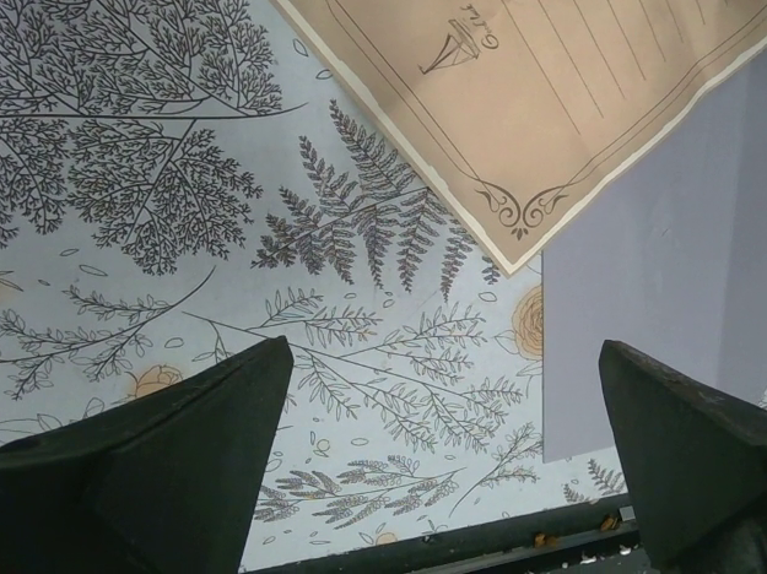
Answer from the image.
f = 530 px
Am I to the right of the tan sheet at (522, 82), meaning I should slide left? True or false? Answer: False.
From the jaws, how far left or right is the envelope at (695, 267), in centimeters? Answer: Right by 13.1 cm.
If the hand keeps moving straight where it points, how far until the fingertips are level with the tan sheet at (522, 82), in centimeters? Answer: 12.5 cm.
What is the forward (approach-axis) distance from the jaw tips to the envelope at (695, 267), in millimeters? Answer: 103 mm.
